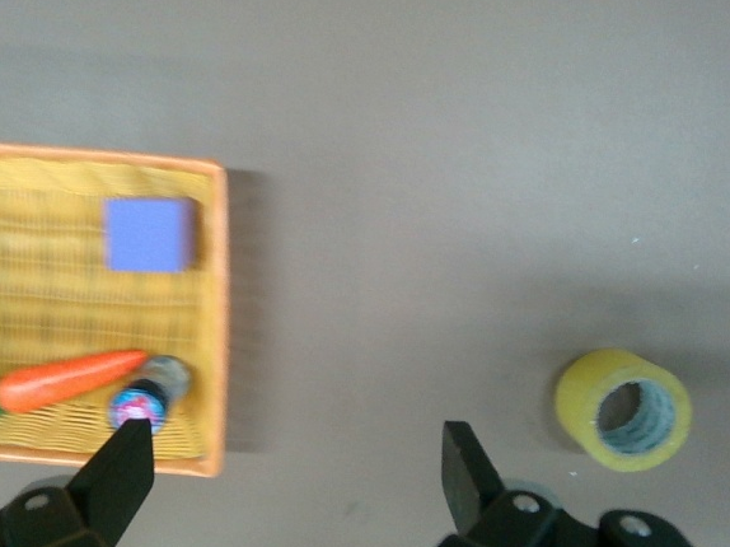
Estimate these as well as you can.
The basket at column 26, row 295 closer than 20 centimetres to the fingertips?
No

